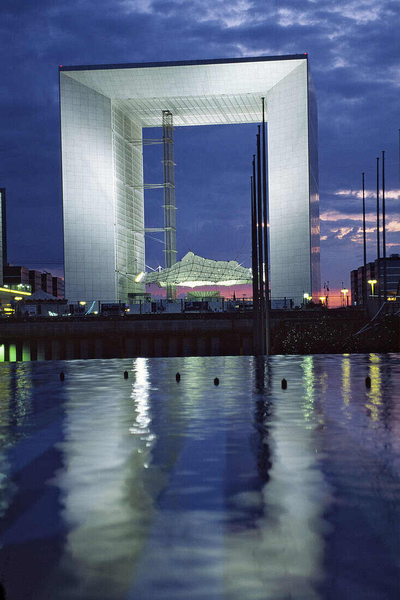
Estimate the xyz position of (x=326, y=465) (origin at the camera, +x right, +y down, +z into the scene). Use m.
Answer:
(1.46, 1.91, 6.80)

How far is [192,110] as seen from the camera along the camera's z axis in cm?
7125

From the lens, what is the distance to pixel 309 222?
2482 inches

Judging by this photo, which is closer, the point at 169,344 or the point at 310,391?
the point at 310,391

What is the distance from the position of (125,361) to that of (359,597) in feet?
81.6

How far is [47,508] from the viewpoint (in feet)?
17.8

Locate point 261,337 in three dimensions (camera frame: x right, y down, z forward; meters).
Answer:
(2.83, 1.72, 27.03)

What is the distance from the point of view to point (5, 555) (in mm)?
4289

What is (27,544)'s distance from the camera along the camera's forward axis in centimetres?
450

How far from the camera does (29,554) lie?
170 inches

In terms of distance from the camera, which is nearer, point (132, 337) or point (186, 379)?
point (186, 379)

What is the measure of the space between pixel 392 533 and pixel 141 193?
7416cm

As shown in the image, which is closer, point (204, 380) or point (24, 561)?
point (24, 561)

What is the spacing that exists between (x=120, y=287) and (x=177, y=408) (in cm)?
5591

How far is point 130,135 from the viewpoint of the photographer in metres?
73.3

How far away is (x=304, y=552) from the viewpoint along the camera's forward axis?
4262 millimetres

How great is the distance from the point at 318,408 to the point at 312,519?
6.40m

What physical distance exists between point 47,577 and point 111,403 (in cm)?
855

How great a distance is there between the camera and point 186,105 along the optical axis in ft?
228

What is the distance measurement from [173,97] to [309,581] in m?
68.2

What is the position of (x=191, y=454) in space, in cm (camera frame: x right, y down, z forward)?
(-10, 197, 750)

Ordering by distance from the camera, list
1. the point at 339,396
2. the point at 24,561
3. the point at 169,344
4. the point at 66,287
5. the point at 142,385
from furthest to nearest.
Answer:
1. the point at 66,287
2. the point at 169,344
3. the point at 142,385
4. the point at 339,396
5. the point at 24,561

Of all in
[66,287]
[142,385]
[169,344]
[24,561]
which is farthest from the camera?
[66,287]
